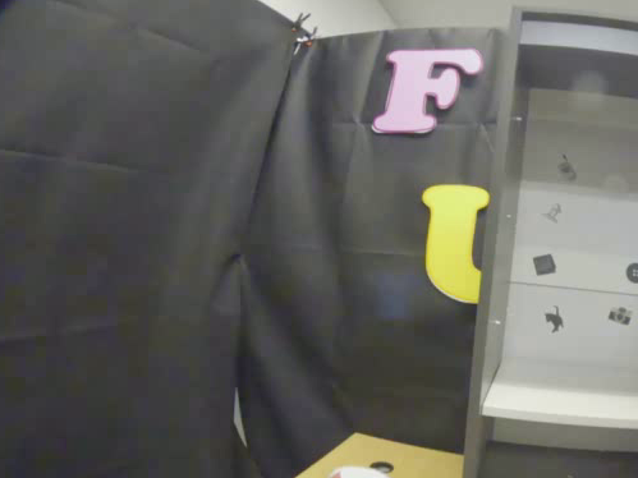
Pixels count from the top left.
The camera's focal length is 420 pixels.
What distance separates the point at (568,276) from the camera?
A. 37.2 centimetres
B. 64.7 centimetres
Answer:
B.
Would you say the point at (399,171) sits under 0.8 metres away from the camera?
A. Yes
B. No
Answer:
B.
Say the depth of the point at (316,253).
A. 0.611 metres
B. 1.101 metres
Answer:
B.
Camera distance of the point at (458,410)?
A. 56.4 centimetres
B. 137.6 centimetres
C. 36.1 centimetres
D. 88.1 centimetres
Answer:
D.
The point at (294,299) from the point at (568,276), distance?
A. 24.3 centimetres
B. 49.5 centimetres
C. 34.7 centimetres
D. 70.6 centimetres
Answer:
D.
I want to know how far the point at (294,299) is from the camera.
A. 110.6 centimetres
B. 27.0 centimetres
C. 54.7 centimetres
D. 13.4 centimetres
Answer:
A.
